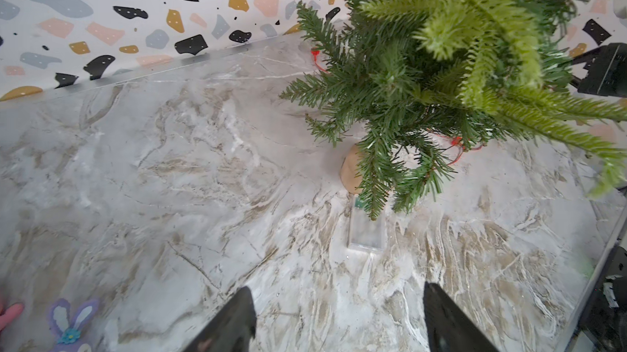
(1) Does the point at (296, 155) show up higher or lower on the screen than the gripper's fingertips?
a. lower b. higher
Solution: b.
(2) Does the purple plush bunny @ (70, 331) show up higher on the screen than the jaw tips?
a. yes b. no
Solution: b.
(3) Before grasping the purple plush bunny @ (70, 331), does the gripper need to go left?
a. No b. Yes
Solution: b.
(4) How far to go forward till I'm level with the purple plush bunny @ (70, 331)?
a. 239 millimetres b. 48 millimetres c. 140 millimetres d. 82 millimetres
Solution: d.
